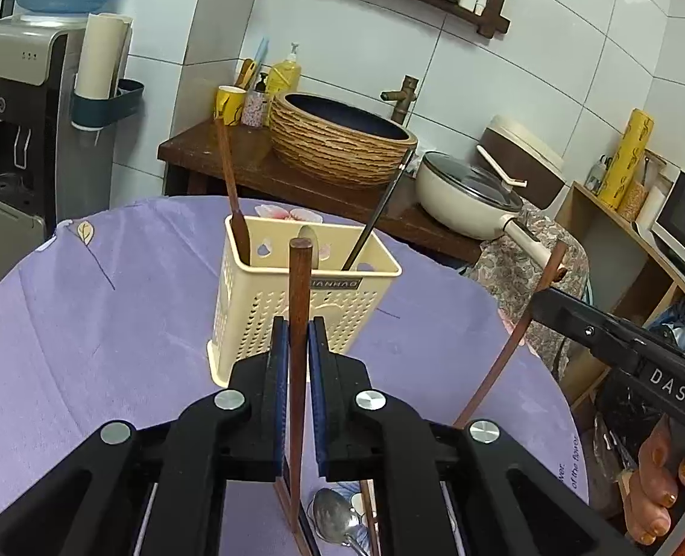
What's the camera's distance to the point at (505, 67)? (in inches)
About 39.3 inches.
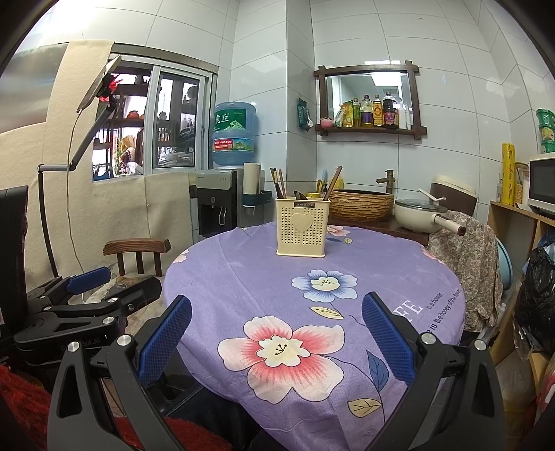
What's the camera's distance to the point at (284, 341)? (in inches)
About 10.3 inches.
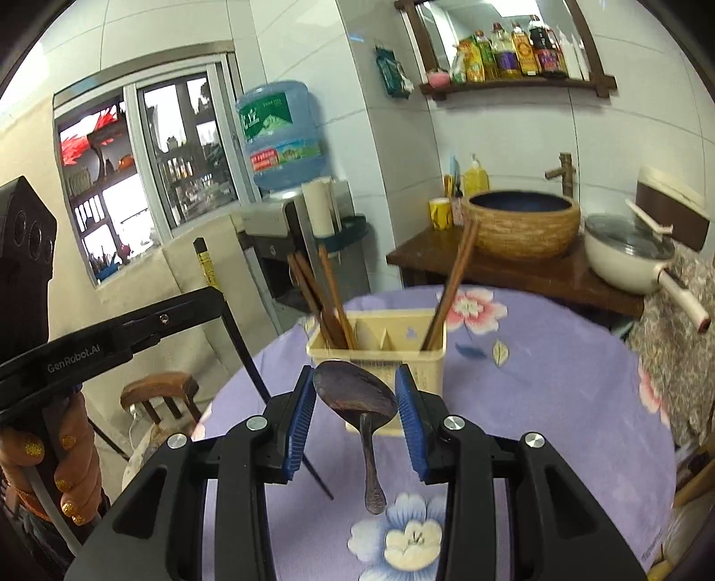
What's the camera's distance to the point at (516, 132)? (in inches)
About 29.3 inches.
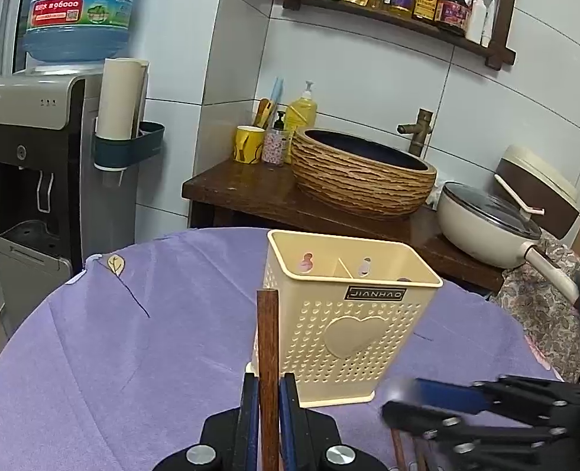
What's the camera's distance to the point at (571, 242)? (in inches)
About 43.4 inches.
